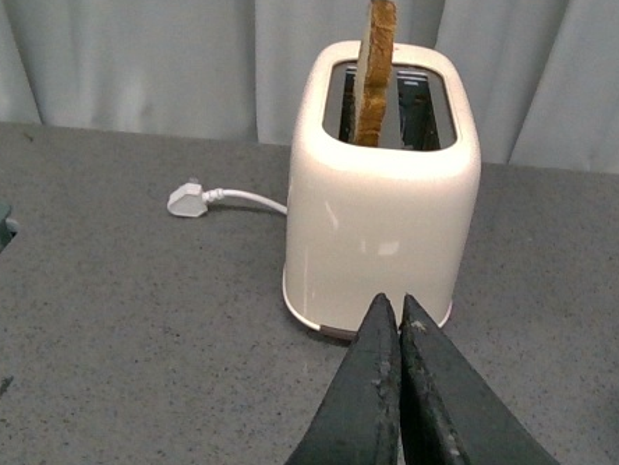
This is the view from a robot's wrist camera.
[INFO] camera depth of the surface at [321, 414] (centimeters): 7.1
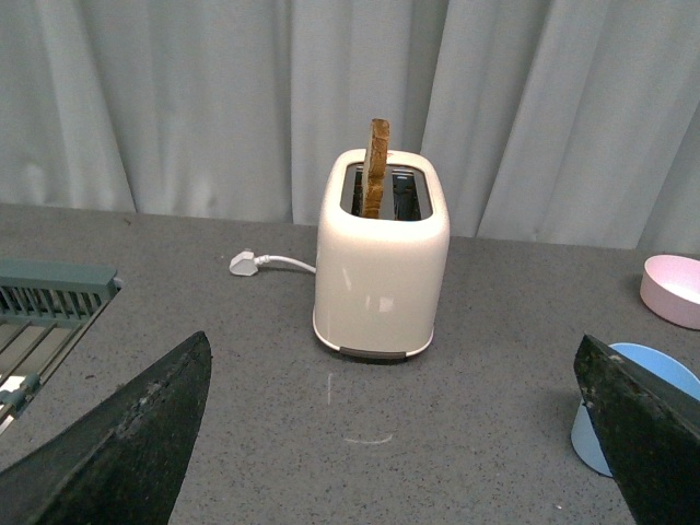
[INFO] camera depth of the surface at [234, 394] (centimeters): 43.8
